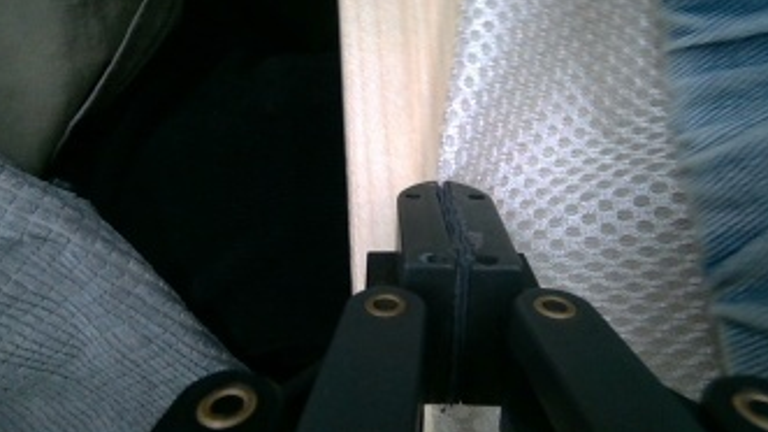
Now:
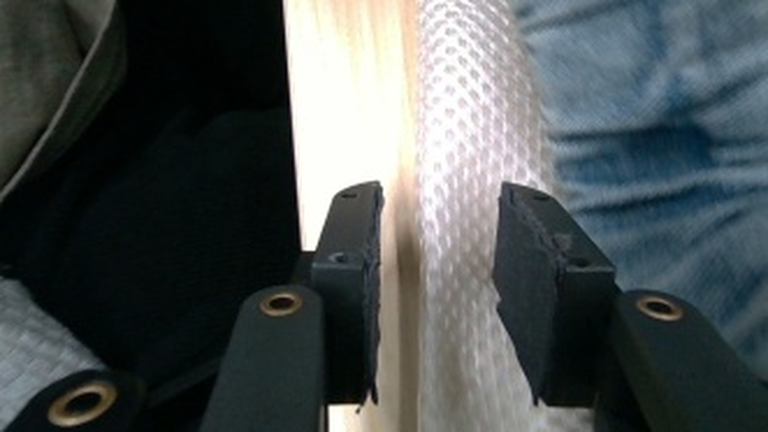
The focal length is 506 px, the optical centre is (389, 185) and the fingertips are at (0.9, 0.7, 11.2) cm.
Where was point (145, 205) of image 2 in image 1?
[199, 137]
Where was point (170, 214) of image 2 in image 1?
[223, 146]
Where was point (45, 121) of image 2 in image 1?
[108, 56]
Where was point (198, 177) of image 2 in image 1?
[249, 113]
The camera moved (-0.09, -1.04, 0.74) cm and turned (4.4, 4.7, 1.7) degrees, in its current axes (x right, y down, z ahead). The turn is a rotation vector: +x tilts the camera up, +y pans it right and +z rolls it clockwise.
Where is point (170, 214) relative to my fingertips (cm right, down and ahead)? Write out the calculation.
In image 1: (223, 146)
Lens distortion: small
Corrected for the turn = (223, 146) rotated by (-4.4, -4.7, -1.7) degrees = (176, 190)
Parallax in y = 190 − 214 = -24 px
Pixels from centre = 190 − 185 = 5 px
Depth = (focal length × move down − pixels from centre × move ahead) / parallax = (506 × (-1.04) − 5 × 0.74) / (-24) = (-526.24 − 3.7) / (-24) = -529.94 / (-24) = 22.1 cm
Right of the camera = (x − centre x) × depth / focal length = (170 − 389) × 22.1 / 506 = -9.6 cm
Down from the camera = (y − centre y) × depth / focal length = (214 − 185) × 22.1 / 506 = 1.3 cm
Offset = (right, down, depth) − fingertips = (-9.6, 1.3, 22.1) − (0.9, 0.7, 11.2) = (-10.5, 0.6, 10.9) cm
Would the fingertips close on that exact spot? no
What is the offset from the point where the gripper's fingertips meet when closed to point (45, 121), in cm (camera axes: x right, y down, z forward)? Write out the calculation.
In image 1: (108, 56)
Lens distortion: small
Corrected for the turn = (108, 56) rotated by (-4.4, -4.7, -1.7) degrees = (53, 100)
Parallax in y = 100 − 121 = -21 px
Pixels from centre = 100 − 185 = -85 px
Depth = (focal length × move down − pixels from centre × move ahead) / parallax = (506 × (-1.04) − (-85) × 0.74) / (-21) = (-526.24 − (-62.9)) / (-21) = -463.34 / (-21) = 22.1 cm
Right of the camera = (x − centre x) × depth / focal length = (45 − 389) × 22.1 / 506 = -15.0 cm
Down from the camera = (y − centre y) × depth / focal length = (121 − 185) × 22.1 / 506 = -2.8 cm
Offset = (right, down, depth) − fingertips = (-15.0, -2.8, 22.1) − (0.9, 0.7, 11.2) = (-15.9, -3.5, 10.9) cm
Would the fingertips close on that exact spot? no
